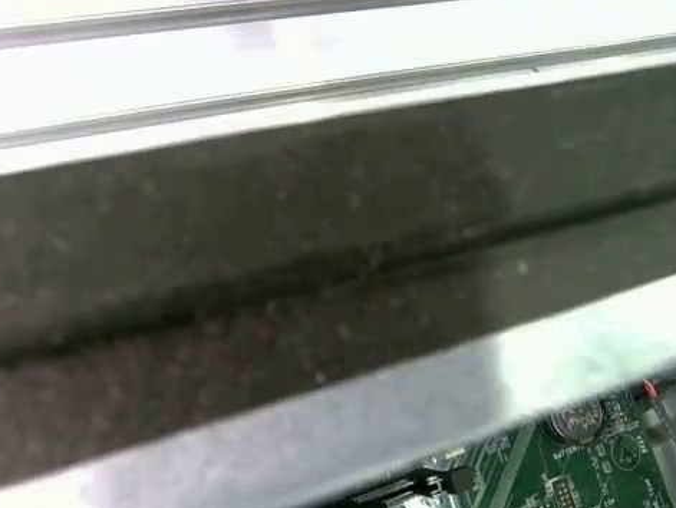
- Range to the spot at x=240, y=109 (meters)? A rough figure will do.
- About 0.22 m.
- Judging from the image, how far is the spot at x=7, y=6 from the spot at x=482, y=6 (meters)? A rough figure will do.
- It comes to 0.19 m.
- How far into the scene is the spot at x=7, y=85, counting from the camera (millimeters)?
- Roughly 197 mm.
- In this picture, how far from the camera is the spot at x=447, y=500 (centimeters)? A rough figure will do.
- 18 cm from the camera.
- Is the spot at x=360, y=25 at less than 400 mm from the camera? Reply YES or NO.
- YES
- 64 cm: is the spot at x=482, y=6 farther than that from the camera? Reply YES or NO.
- NO
